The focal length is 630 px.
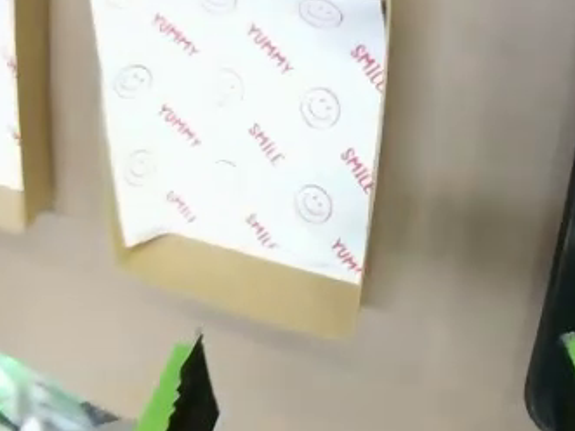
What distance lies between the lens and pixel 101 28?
0.840 ft

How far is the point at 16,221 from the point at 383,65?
0.23 m

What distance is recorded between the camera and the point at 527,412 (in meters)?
0.26

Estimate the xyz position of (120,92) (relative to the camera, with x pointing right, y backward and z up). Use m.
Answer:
(-0.075, -0.271, 0.053)

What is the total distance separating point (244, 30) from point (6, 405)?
0.63 m

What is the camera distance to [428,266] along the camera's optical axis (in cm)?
25.9

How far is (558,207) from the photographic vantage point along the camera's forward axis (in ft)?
0.74

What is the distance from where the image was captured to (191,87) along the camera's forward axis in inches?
11.09

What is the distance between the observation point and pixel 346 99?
0.25m

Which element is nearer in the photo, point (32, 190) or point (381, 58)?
point (381, 58)

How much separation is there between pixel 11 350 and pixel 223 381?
0.20 m

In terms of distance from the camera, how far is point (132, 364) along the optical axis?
0.37 metres

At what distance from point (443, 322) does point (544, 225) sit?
6.3 cm

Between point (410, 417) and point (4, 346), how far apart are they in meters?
0.31

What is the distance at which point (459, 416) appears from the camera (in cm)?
27.7

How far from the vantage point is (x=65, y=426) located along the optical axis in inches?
26.20

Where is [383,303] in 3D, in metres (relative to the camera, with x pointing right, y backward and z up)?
(0.042, -0.275, -0.039)

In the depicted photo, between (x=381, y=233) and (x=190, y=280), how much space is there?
0.10 meters

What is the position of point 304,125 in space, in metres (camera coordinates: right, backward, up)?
(0.007, -0.265, 0.038)

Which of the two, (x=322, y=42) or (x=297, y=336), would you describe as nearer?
(x=322, y=42)
